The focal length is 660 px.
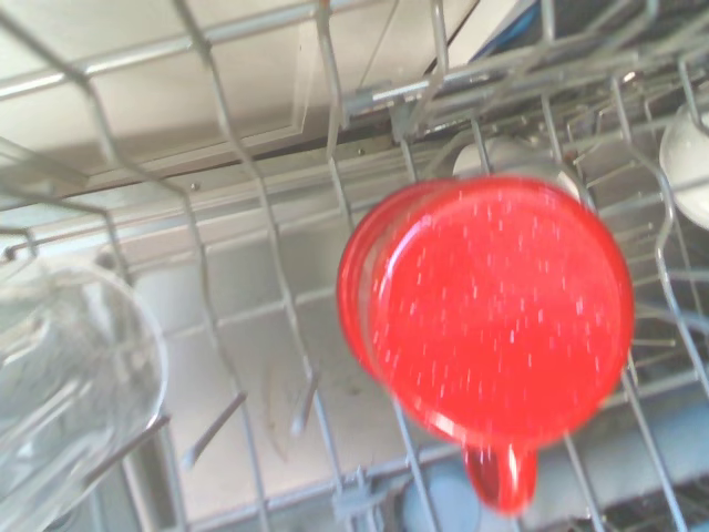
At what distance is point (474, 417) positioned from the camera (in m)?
0.191

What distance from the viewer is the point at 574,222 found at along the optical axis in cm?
19.3

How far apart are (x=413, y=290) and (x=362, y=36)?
31.7 centimetres

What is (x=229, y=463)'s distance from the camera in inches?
22.08

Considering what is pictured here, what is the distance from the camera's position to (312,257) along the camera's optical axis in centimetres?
58.8

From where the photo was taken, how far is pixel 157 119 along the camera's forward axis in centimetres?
55.5

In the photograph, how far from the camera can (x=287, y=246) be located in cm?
58.2

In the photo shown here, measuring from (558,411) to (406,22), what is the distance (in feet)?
1.103

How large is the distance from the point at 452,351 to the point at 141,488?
40.4cm

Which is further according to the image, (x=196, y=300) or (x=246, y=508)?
(x=196, y=300)

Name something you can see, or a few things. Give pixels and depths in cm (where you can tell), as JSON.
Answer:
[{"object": "clear glass", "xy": [67, 382]}, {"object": "red mug", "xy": [499, 316], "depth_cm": 19.2}]

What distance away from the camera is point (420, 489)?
0.271 m

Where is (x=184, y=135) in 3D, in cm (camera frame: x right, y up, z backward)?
(-16.8, 12.6, -62.4)

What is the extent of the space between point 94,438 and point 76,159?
459 millimetres

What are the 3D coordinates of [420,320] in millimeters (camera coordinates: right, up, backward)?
(16, -15, -190)

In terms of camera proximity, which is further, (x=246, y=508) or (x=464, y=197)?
(x=246, y=508)

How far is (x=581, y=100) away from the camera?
0.596 meters
